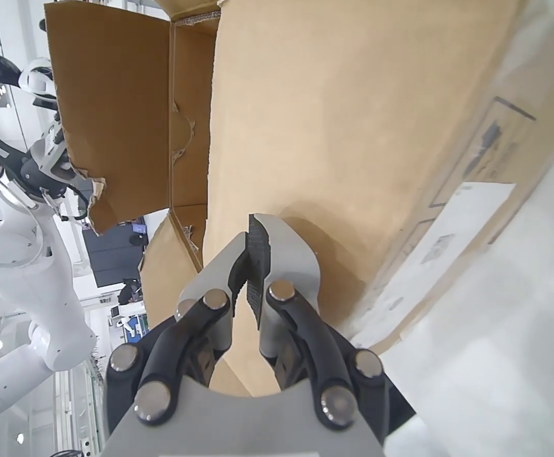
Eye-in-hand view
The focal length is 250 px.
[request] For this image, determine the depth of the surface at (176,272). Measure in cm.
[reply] It's 30.1 centimeters away.
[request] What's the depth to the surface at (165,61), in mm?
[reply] 260 millimeters from the camera.
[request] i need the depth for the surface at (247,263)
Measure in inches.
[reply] The depth is 4.5 inches.
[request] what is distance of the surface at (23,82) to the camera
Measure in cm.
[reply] Maybe 141.6 centimeters.
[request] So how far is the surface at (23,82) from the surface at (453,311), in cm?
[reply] Estimated: 245.8 centimeters.
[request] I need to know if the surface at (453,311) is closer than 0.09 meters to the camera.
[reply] no
